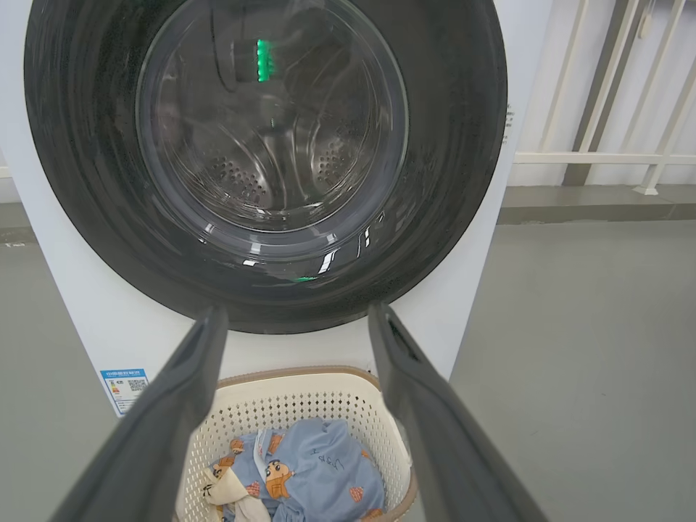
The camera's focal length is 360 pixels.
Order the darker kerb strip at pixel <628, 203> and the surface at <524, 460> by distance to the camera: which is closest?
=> the surface at <524, 460>
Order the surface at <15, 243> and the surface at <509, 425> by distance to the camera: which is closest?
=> the surface at <509, 425>
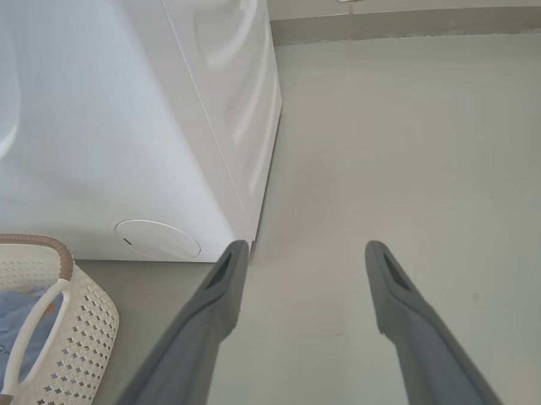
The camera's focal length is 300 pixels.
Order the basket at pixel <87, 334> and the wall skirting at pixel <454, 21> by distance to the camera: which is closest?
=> the basket
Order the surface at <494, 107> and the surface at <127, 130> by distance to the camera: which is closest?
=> the surface at <127, 130>
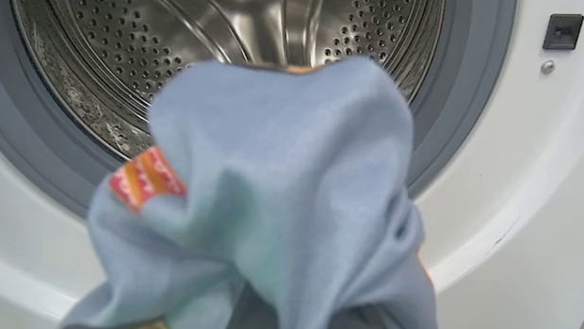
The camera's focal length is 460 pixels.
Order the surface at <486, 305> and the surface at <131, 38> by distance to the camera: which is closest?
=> the surface at <486, 305>
